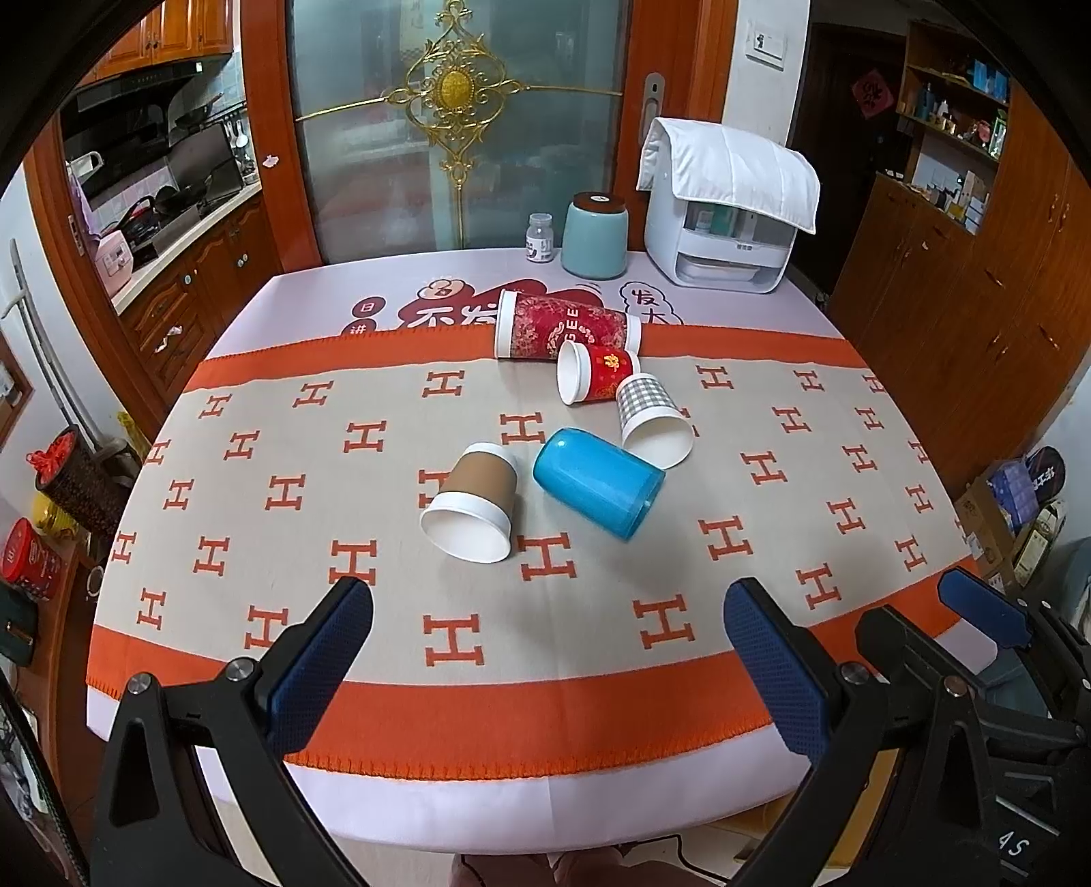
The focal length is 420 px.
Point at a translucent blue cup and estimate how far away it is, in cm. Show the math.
Pixel: (581, 469)
Edge pixels: (578, 512), (613, 445)
Span in the image = √((613 - 578)² + (512 - 445)²) = 76 px
Real span ≈ 6.7 cm
Depth = focal length · real span / span in the image = 420 · 6.7 / 76 = 37.0 cm
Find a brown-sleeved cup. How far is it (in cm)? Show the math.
Pixel: (464, 528)
Edge pixels: (462, 559), (474, 443)
Span in the image = √((474 - 462)² + (559 - 443)²) = 117 px
Real span ≈ 10.5 cm
Depth = focal length · real span / span in the image = 420 · 10.5 / 117 = 37.7 cm
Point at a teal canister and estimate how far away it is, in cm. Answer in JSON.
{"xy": [596, 223], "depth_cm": 60.1}
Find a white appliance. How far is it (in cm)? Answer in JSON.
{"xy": [691, 161], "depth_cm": 48.8}
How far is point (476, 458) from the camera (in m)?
0.361
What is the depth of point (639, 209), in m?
0.715
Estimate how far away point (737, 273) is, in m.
0.675
